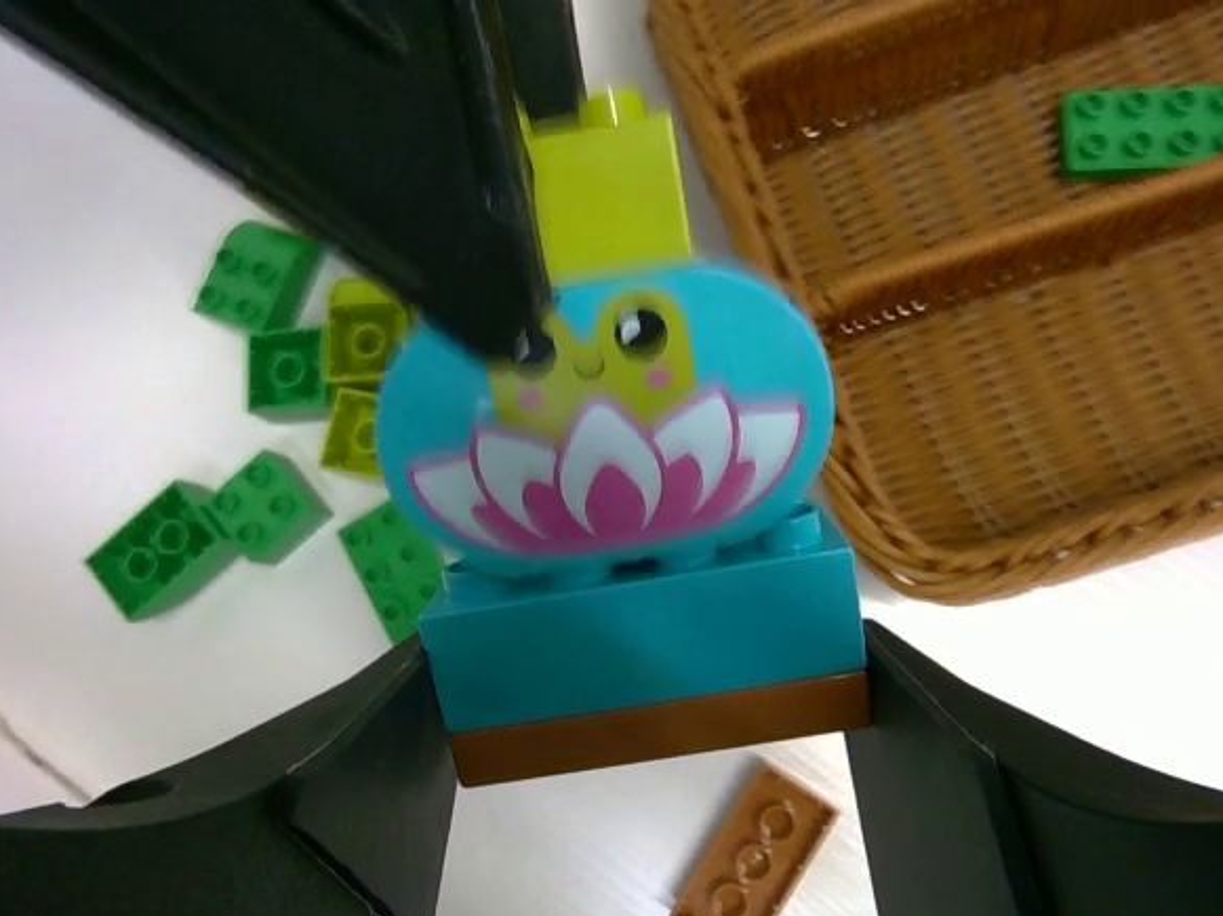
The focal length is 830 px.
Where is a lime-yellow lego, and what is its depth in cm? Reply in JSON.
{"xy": [609, 201], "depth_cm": 10.4}
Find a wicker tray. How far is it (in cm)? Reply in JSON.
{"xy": [1083, 369], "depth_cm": 30.3}
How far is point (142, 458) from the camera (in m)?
0.34
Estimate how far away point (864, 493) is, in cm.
25.2
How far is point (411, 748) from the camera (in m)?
0.11
